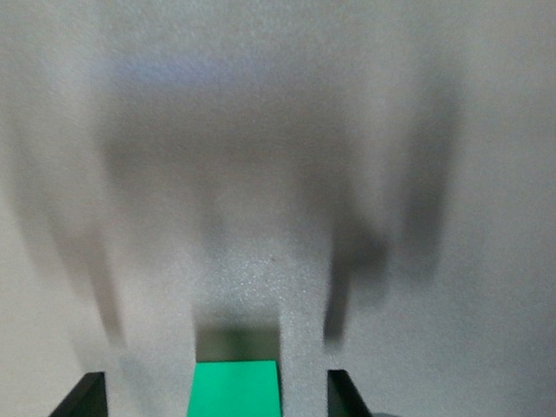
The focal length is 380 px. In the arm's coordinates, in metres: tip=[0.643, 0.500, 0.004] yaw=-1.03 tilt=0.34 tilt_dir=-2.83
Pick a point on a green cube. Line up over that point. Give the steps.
Green cube: pixel (233, 414)
Spot straight below the gripper: (217, 377)
Gap right in the image ≈ 0.010 m
Gap up in the image ≈ 0.008 m (measured parallel to the ground, though from here the point appears below the landing spot)
Image right, in the arm's axes = (cos(yaw), sin(yaw)) = (cos(-1.03), sin(-1.03)) = (0.515, -0.857)
Image up, in the arm's axes = (-sin(yaw), cos(yaw)) = (0.857, 0.515)
Move = gap right × image right + gap up × image up = 0.010 × (0.515, -0.857) + 0.008 × (0.857, 0.515) = (0.012, -0.004) m
Goal = tip + move = (0.643, 0.500) + (0.012, -0.004) = (0.655, 0.496) m
Length of the move = √(0.012² + (-0.004)²) = 0.013 m
Lined up to begin with (within 0.02 m)? 0.013 < 0.02, so yes
